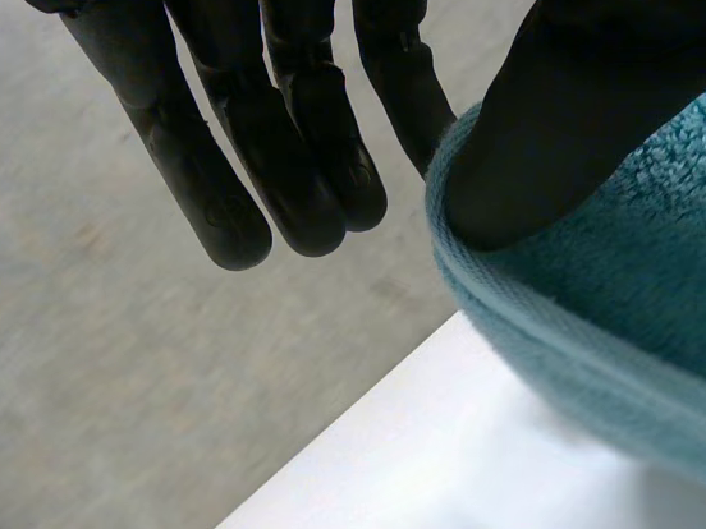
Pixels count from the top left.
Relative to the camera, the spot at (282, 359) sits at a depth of 72.7 centimeters.
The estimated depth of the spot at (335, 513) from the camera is 54.6 centimeters.
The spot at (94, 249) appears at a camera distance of 65.6 centimeters.
